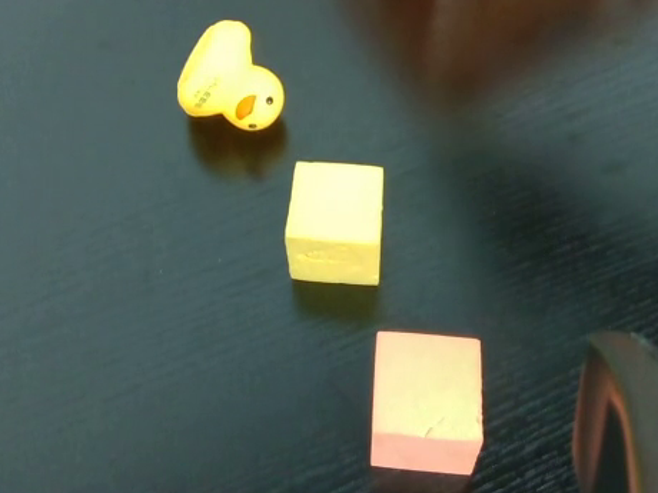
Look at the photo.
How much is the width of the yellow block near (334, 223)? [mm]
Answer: 38 millimetres.
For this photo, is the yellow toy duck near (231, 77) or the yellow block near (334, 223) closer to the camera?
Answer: The yellow block.
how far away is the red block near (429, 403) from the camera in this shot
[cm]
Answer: 29.9 centimetres.
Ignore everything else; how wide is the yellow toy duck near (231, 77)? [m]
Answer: 0.047 metres.
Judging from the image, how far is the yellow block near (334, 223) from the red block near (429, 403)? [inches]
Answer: 3.2 inches.
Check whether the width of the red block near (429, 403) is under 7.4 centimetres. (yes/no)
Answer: Yes.
